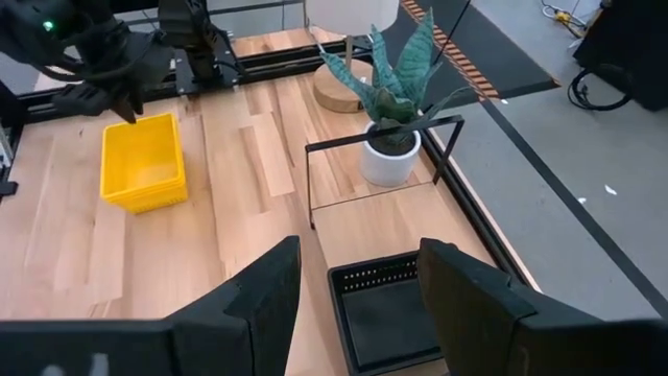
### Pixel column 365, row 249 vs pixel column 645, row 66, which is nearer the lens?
Of pixel column 645, row 66 and pixel column 365, row 249, the one nearer the lens is pixel column 365, row 249.

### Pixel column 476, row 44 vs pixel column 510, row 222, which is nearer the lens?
Of pixel column 510, row 222 and pixel column 476, row 44, the one nearer the lens is pixel column 510, row 222.

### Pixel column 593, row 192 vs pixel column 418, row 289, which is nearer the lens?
Of pixel column 418, row 289 and pixel column 593, row 192, the one nearer the lens is pixel column 418, row 289.

